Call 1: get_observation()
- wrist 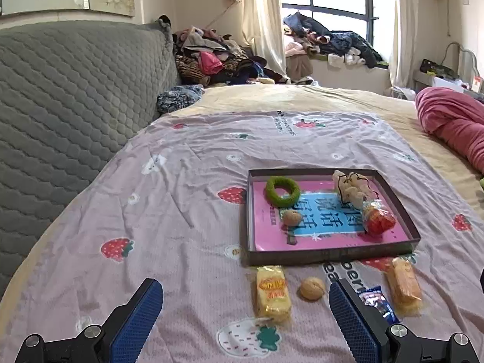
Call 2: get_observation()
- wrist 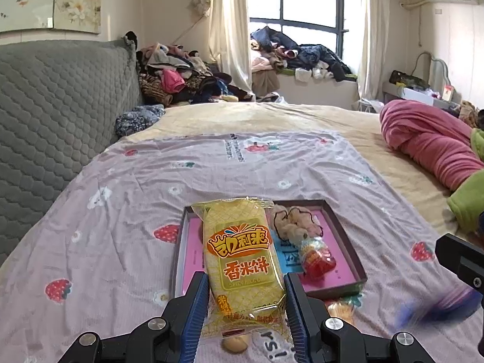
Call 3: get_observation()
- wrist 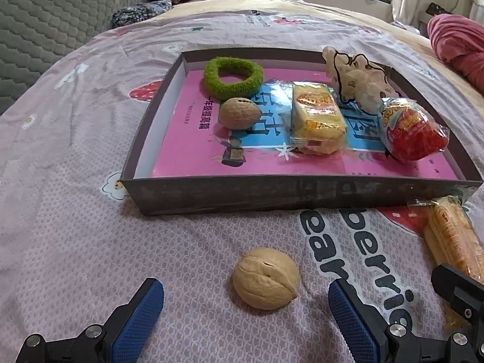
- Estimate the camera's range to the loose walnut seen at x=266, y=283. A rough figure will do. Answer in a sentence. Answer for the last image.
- Along the camera's viewing axis, the loose walnut seen at x=266, y=283 is 11 cm out.
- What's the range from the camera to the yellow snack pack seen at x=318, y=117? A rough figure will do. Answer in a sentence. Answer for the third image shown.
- In camera coordinates, the yellow snack pack seen at x=318, y=117 has a depth of 17 cm.
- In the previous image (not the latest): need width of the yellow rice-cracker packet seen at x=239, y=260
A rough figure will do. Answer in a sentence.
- Measured across, the yellow rice-cracker packet seen at x=239, y=260 comes to 4 cm.
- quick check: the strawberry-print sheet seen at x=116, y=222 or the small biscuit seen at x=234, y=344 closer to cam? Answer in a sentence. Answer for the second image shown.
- Of the strawberry-print sheet seen at x=116, y=222 and the small biscuit seen at x=234, y=344, the camera is closer to the small biscuit.
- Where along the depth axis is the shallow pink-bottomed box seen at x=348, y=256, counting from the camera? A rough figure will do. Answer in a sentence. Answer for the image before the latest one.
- The shallow pink-bottomed box seen at x=348, y=256 lies at roughly 41 cm from the camera.
